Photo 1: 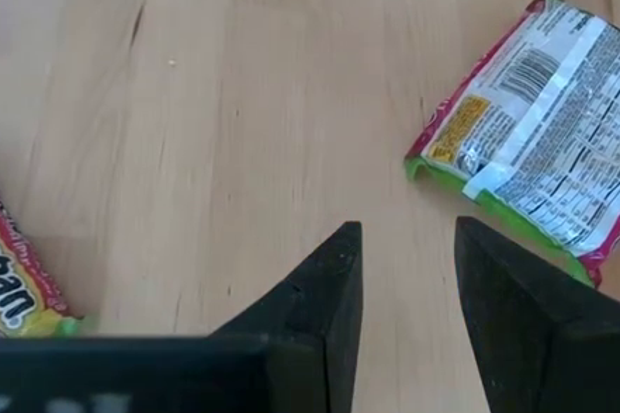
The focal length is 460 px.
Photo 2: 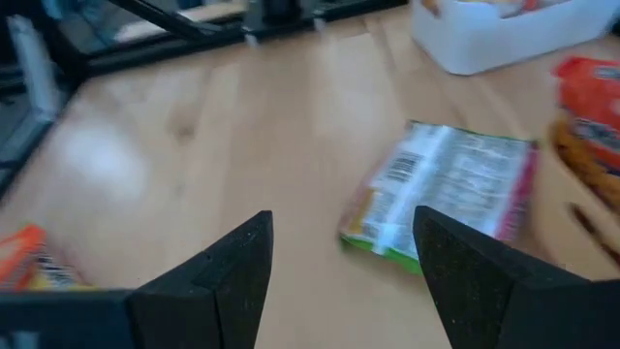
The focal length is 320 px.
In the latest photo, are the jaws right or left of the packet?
left

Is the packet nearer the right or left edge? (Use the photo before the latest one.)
right

